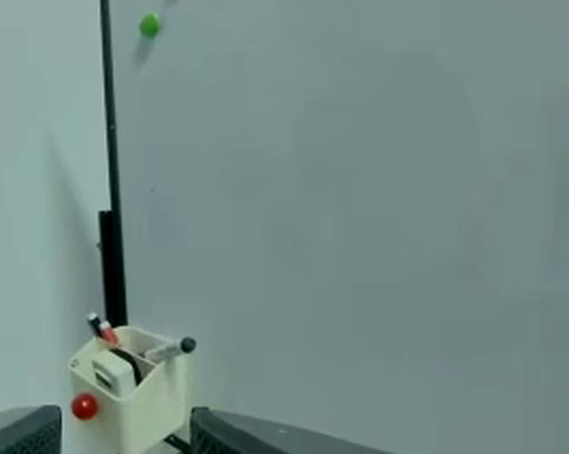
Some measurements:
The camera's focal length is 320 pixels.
If you measured straight from the surface at (116,303) to the surface at (218,11) with a ruler, what would you get in centimeters? A rough figure will do. Digits only.

39

what depth is the surface at (160,376) at
I need it in centimeters. A rough figure will do. Digits only.

31

Camera distance of the surface at (143,386) in centimeters? A rough figure will do. Digits only.

29

I need to know which of the surface at (116,303) and the surface at (26,180) is farther from the camera.

surface at (26,180)

Of the two, the surface at (218,11) and the surface at (37,380), which is closest to the camera?

surface at (218,11)

